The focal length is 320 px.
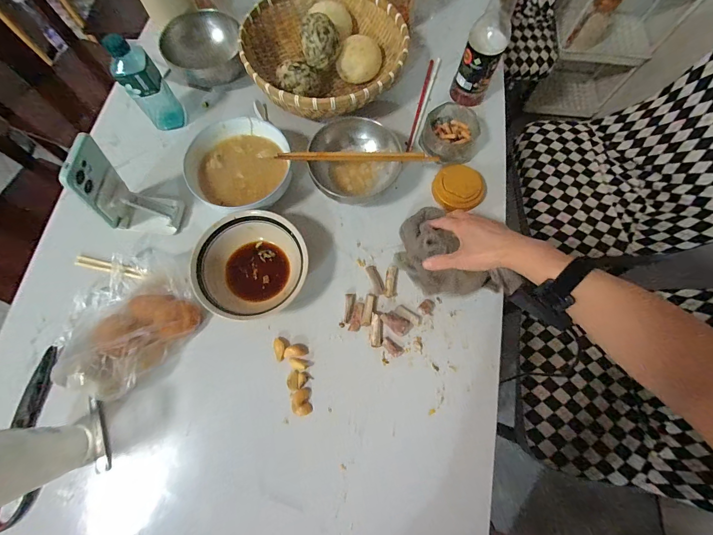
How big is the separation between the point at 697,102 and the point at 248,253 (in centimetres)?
110.8

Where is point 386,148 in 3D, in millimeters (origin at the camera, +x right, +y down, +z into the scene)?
(51, -200, 534)

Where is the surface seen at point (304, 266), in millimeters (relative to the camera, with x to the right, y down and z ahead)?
(-78, -1, 480)

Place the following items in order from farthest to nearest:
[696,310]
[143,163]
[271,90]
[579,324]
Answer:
1. [696,310]
2. [143,163]
3. [271,90]
4. [579,324]

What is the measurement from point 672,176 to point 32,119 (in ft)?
6.525

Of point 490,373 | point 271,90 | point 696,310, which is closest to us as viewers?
point 490,373

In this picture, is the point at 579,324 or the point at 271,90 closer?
the point at 579,324

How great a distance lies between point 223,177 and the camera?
546 mm

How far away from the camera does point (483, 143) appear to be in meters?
0.621

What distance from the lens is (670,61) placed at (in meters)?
1.191

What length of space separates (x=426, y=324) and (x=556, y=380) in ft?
1.515

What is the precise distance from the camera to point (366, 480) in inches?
17.35

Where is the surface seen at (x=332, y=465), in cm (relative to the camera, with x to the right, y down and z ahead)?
(-3.4, 28.0, 44.9)

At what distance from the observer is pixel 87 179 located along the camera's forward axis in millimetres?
429

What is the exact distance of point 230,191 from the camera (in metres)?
0.542

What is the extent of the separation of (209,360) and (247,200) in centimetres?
26.4

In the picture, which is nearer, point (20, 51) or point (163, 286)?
point (163, 286)

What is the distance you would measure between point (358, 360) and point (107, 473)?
374 mm

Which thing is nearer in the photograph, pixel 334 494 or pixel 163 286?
pixel 334 494

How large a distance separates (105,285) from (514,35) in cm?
140.4

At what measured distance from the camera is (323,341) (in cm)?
49.6

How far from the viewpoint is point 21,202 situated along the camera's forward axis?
103.5cm

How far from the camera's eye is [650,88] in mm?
1276
